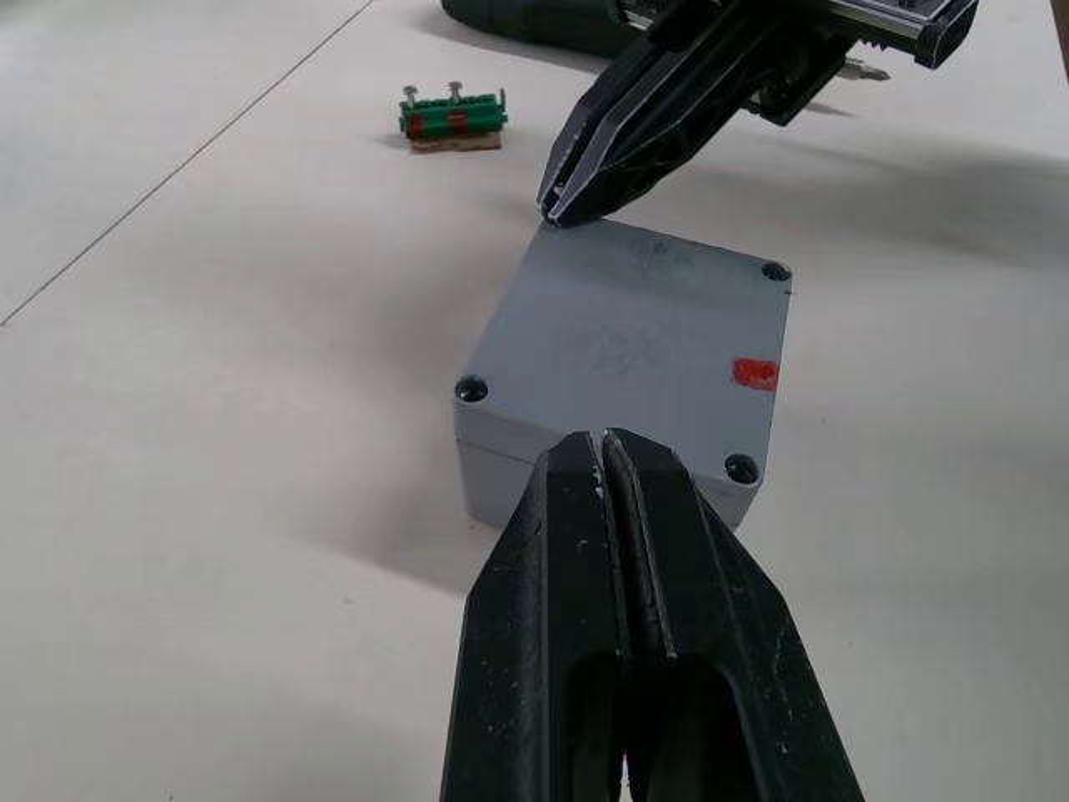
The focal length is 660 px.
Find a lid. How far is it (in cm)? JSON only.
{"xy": [643, 351], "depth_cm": 16.1}
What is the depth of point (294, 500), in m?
0.197
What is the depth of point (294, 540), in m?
0.189
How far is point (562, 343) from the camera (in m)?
0.162
